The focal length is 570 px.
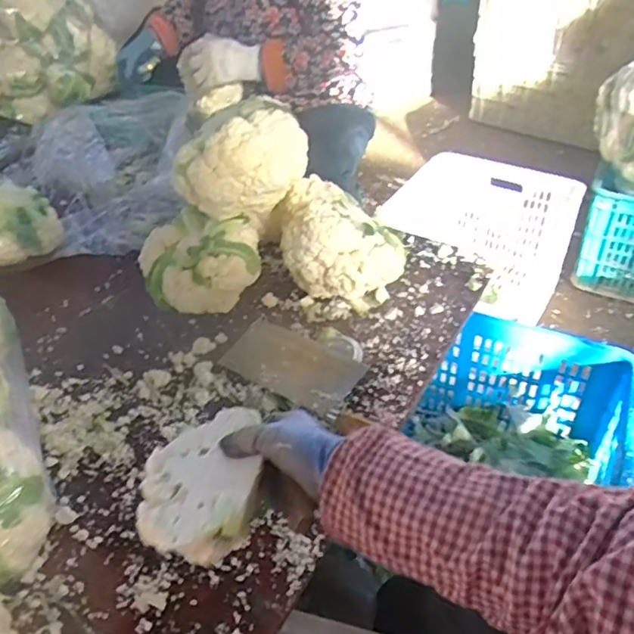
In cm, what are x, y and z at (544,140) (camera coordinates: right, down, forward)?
(67.9, -52.8, 171.4)

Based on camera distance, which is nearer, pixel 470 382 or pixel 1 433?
pixel 1 433

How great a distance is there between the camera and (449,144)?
6.069 feet

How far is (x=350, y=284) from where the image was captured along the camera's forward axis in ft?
2.612

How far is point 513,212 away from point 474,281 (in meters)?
0.528

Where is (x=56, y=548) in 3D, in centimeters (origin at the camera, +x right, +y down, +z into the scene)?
(-26.8, 23.9, 59.0)

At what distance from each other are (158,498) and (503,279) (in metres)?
1.114

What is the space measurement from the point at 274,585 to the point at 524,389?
0.604 metres

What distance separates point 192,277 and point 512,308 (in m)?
0.925

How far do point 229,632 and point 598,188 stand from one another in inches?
41.39

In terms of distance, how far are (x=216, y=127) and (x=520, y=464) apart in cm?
70.5

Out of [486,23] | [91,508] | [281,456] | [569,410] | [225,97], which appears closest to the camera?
[281,456]

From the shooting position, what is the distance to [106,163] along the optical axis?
1.128 meters

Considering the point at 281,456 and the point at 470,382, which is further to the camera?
the point at 470,382

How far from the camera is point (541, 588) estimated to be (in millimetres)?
367

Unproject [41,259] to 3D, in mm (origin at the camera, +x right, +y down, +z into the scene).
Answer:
(-458, -95, 955)

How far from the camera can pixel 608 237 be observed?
120.5 cm

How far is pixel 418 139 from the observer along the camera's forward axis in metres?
1.921

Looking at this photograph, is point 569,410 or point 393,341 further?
point 569,410

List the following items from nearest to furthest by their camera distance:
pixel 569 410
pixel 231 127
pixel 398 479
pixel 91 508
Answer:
pixel 398 479, pixel 91 508, pixel 231 127, pixel 569 410

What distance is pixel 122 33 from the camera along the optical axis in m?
1.780

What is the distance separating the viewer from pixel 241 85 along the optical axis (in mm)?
1191

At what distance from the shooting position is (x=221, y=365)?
76.8 cm
